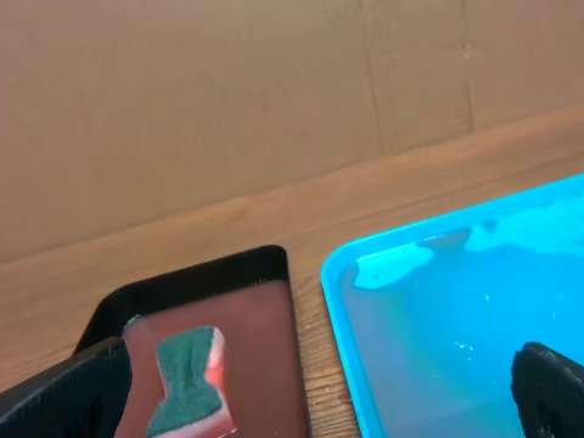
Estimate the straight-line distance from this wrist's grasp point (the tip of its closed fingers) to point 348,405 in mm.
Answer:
198

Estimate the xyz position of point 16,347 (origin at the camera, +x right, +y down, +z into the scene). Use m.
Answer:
(-0.294, 0.138, 0.443)

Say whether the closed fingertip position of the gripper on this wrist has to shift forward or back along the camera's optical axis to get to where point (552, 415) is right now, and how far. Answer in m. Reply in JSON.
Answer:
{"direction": "back", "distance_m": 0.018}

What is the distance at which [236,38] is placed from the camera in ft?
1.777

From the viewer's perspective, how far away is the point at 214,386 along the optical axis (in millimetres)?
286

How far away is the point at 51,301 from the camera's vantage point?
20.19 inches

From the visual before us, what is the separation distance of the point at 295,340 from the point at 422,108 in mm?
428

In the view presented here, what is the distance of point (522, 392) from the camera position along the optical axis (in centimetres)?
8.9

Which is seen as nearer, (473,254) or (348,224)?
(473,254)

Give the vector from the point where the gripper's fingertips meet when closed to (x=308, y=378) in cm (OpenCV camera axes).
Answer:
(0.6, 8.7, 20.2)

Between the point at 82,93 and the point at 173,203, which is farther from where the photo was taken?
the point at 173,203

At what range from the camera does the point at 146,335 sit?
1.278 ft

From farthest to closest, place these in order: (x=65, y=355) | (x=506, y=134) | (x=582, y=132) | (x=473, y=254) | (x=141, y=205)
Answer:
(x=141, y=205) → (x=506, y=134) → (x=582, y=132) → (x=65, y=355) → (x=473, y=254)

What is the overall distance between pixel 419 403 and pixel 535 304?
12.4cm

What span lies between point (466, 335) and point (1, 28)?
0.642 m

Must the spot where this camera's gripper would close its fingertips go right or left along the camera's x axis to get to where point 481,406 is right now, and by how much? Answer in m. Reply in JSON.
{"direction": "right", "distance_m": 0.112}

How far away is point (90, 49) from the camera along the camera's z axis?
0.541m

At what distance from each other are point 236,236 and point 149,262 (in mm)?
119

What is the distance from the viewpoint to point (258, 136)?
0.601 meters

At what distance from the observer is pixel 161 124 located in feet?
1.925

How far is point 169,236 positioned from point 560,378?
555 mm

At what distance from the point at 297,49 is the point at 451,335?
16.98 inches

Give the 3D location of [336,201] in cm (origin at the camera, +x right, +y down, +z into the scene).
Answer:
(6.1, -2.4, 53.4)

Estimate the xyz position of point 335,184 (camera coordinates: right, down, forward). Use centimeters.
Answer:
(6.5, -5.1, 58.2)

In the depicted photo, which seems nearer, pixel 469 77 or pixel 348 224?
pixel 348 224

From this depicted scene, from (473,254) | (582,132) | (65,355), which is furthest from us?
(582,132)

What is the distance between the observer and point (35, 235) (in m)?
0.653
